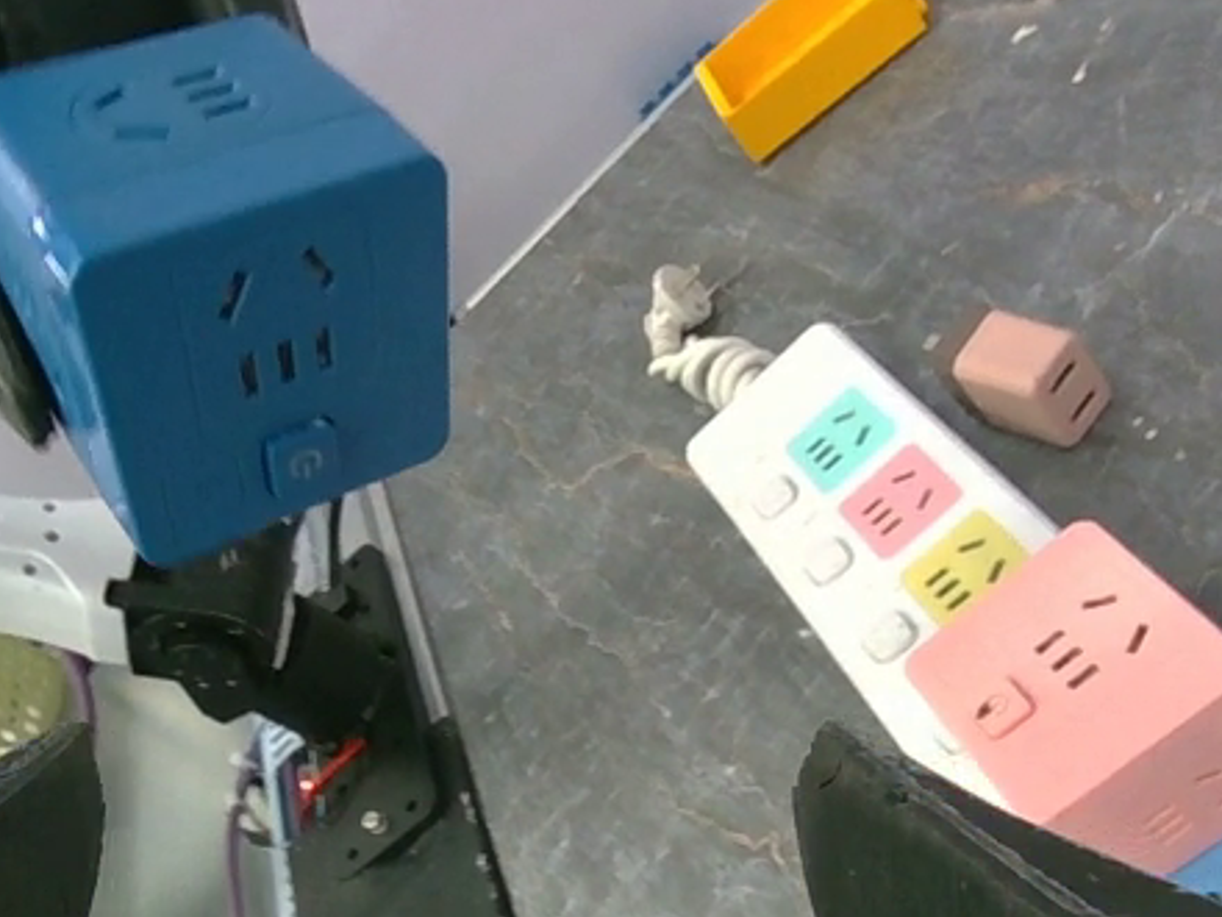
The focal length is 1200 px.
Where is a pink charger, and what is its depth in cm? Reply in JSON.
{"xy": [1101, 696], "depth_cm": 27.2}
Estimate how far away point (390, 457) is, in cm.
20.6
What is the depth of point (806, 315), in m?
0.530
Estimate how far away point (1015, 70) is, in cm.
50.8
